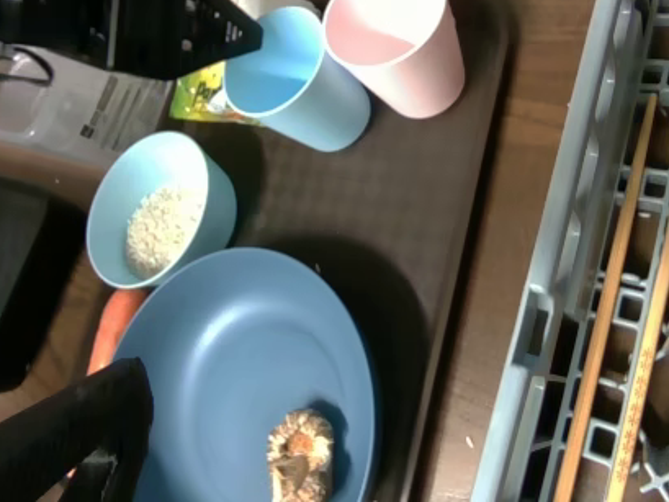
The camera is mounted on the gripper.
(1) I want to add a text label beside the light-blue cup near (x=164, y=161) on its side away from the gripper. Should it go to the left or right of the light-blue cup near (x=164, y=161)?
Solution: left
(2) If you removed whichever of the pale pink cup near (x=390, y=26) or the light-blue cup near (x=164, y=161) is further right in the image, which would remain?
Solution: the light-blue cup
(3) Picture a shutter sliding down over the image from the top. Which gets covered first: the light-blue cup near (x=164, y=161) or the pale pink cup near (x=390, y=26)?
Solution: the pale pink cup
